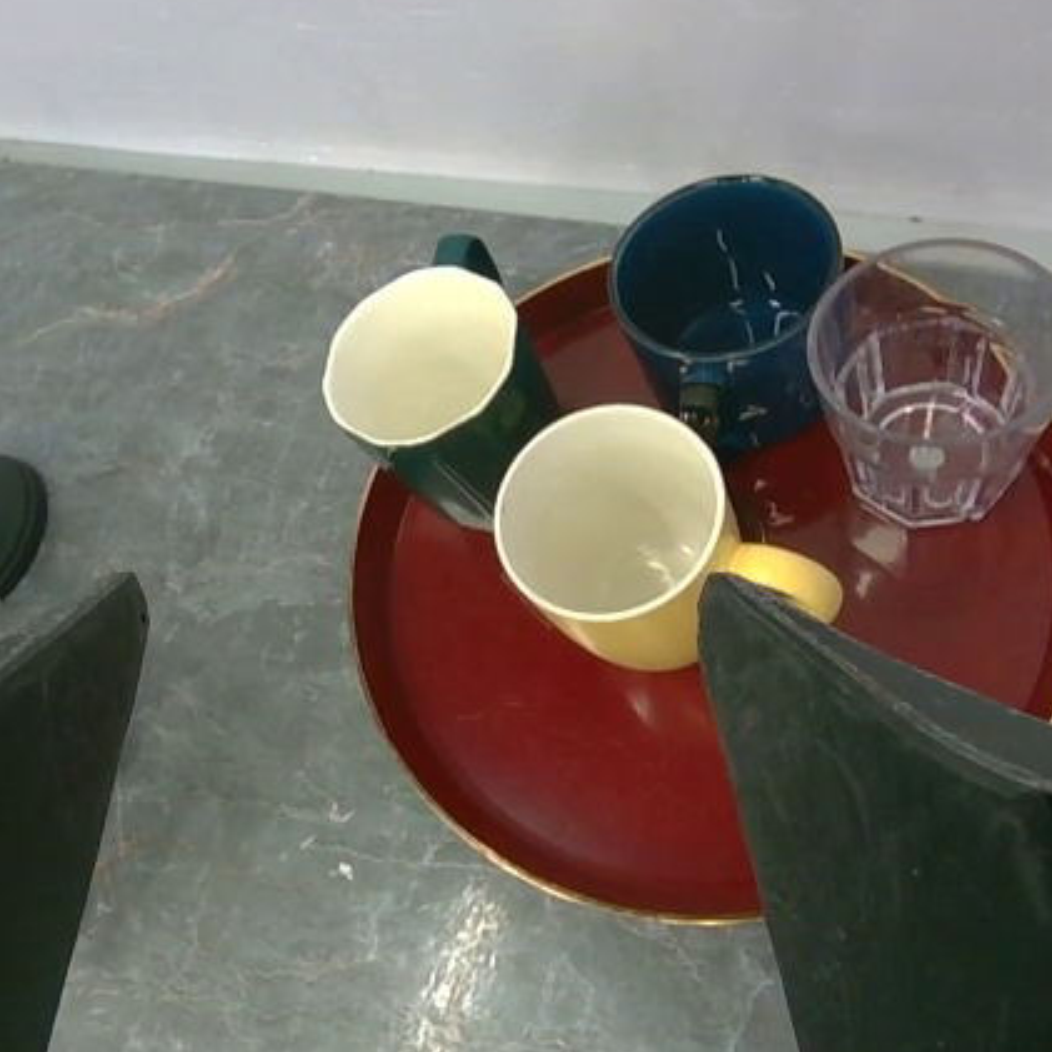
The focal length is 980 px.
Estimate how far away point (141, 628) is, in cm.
15.3
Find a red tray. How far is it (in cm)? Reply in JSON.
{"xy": [578, 768], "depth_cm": 40.1}
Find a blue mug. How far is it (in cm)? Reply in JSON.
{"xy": [723, 268], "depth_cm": 43.0}
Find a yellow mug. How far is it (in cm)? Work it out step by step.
Pixel: (613, 523)
Opposite edges: (571, 638), (725, 488)
Span in pixels = sqrt((725 - 571)^2 + (638 - 488)^2) = 215 px
Real span: about 7.1 cm
Depth = focal length * real span / span in pixels = 980 * 7.1 / 215 = 32.4 cm
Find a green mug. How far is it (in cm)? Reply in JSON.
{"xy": [433, 381], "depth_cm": 38.2}
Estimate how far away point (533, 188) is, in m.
0.57
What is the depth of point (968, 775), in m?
0.08
